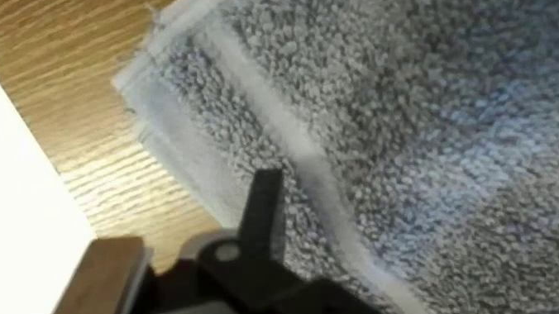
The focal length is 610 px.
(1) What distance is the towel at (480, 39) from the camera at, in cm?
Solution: 15.4 centimetres
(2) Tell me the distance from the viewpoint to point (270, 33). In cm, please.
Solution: 17.5 centimetres
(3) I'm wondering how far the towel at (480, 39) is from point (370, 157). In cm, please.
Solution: 4.8 centimetres
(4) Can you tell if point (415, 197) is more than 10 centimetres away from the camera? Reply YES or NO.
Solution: YES
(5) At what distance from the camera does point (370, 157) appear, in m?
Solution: 0.180 metres
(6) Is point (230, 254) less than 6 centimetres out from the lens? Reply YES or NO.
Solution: NO
